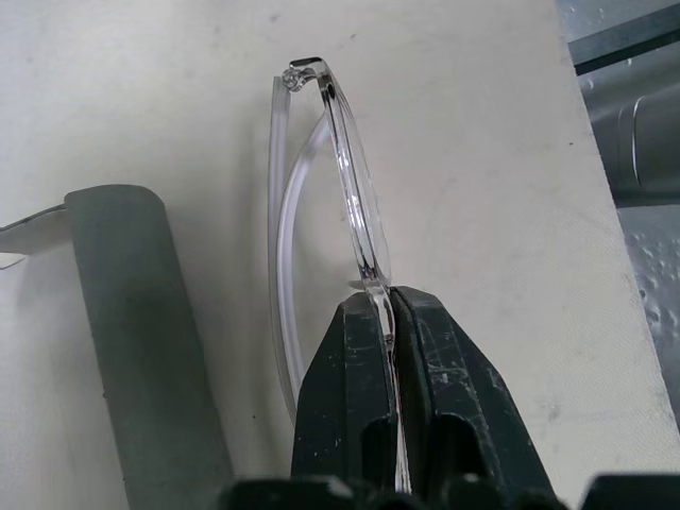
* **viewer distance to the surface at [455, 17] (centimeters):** 13.2
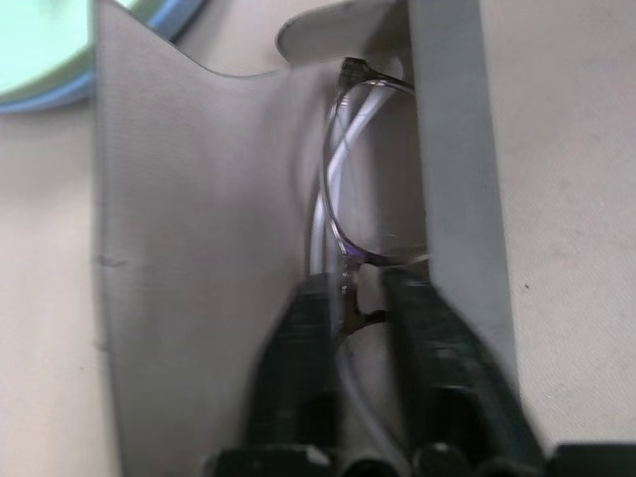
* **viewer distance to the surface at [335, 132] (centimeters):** 12.0
